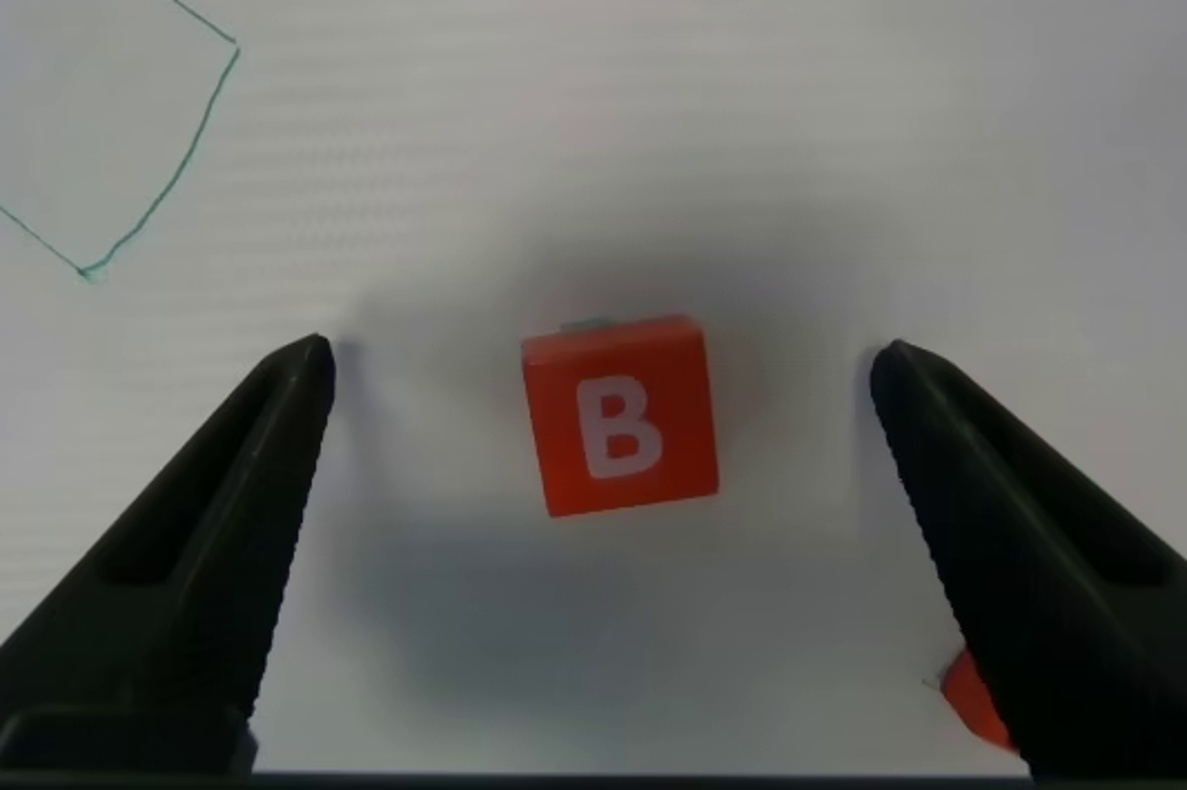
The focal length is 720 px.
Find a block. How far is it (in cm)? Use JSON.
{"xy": [615, 379], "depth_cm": 11.3}
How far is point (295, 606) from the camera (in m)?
0.15
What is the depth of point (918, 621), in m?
0.15
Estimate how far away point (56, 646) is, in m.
0.07
